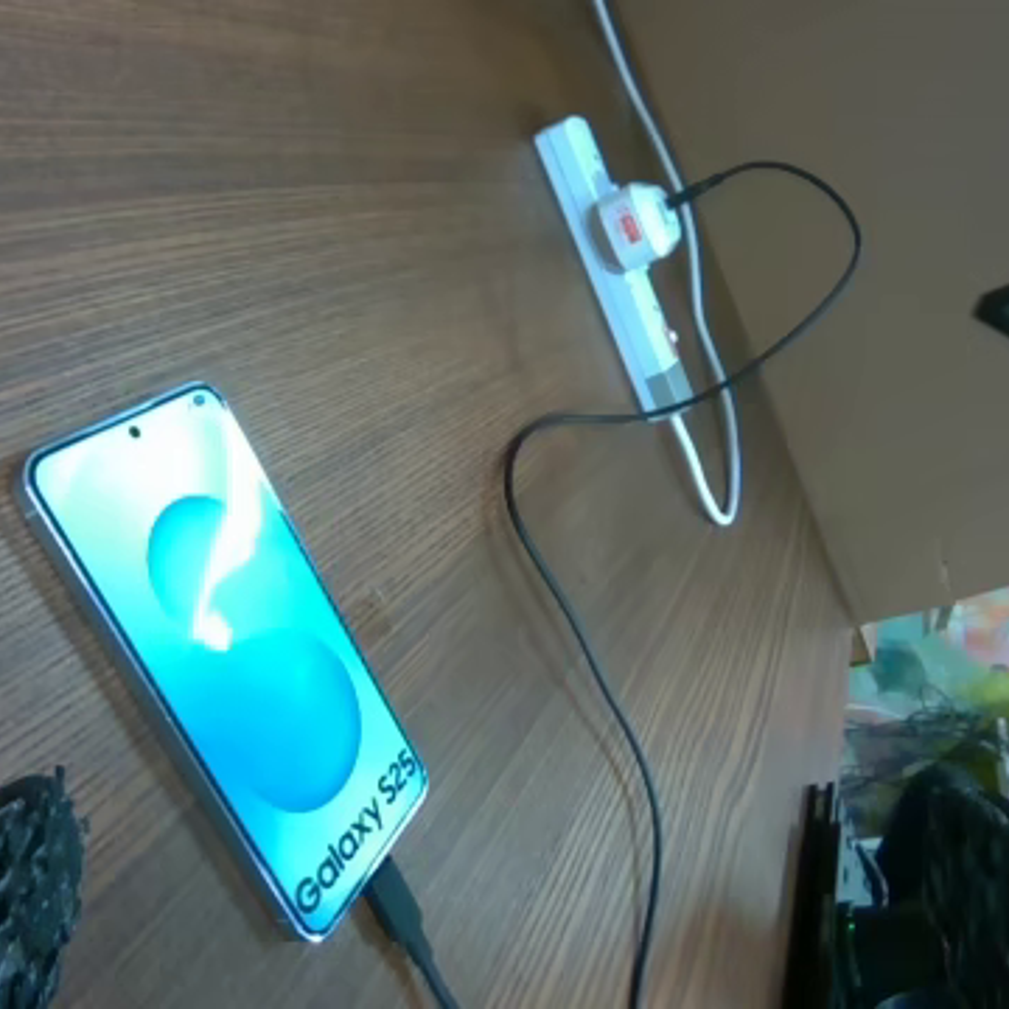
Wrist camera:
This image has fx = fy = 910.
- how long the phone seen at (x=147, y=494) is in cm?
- About 14.6 centimetres.
